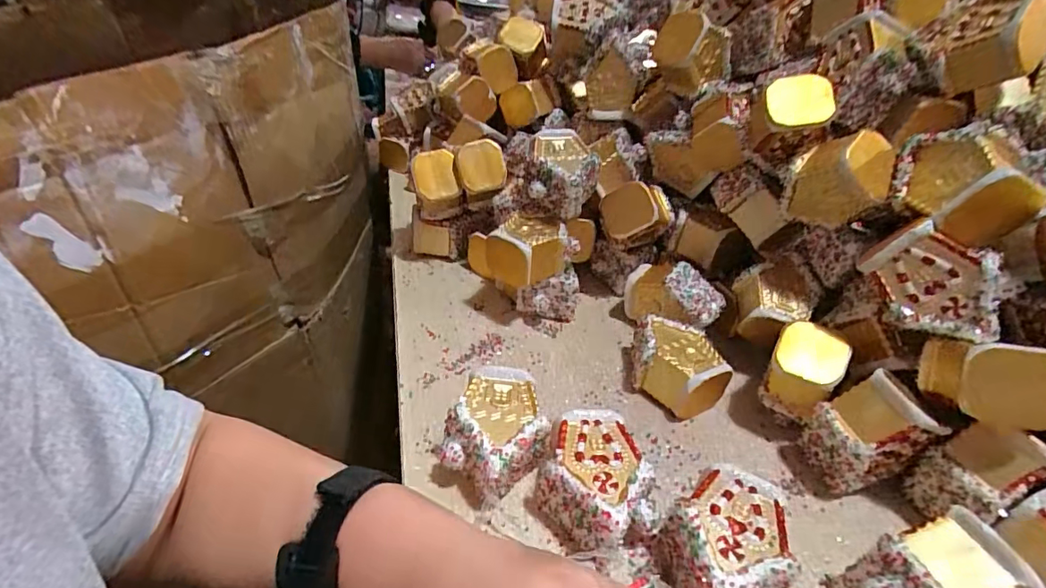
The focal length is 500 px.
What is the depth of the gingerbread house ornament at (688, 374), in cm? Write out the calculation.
Edge pixels: (634, 331), (723, 395)
True size ≈ 9.0 cm
Apparent size = √((723 − 634)² + (395 − 331)²) = 110 px
Depth = focal length × true size ÷ apparent size = 500 × 9.0 ÷ 110 = 40.9 cm
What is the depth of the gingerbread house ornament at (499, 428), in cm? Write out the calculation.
Edge pixels: (529, 373), (468, 479)
True size ≈ 8.2 cm
Apparent size = √((529 − 468)² + (479 − 373)²) = 122 px
Depth = focal length × true size ÷ apparent size = 500 × 8.2 ÷ 122 = 33.6 cm
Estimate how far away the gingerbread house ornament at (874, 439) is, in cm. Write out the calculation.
Edge pixels: (815, 471), (914, 397)
True size ≈ 8.6 cm
Apparent size = √((914 − 815)² + (471 − 397)²) = 124 px
Depth = focal length × true size ÷ apparent size = 500 × 8.6 ÷ 124 = 34.7 cm
